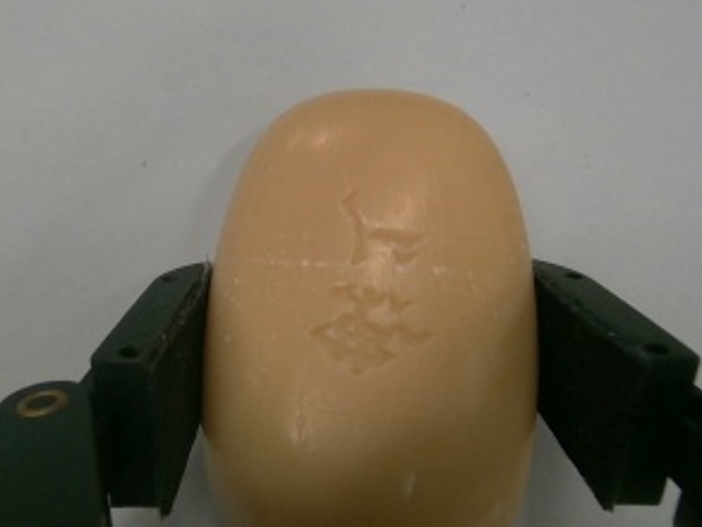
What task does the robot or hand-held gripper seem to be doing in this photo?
grasping a bar of soap
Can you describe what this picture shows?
A rounded, peach-coloured bar of soap with characters stamped into it sits between two dark gripper jaws, against a plain pale grey surface.
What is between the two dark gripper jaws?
a peach-coloured bar of soap
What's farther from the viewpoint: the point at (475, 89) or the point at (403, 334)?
point at (475, 89)
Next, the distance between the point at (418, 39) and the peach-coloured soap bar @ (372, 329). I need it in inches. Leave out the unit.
3.7
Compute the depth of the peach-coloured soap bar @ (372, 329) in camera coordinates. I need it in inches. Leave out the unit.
2.9
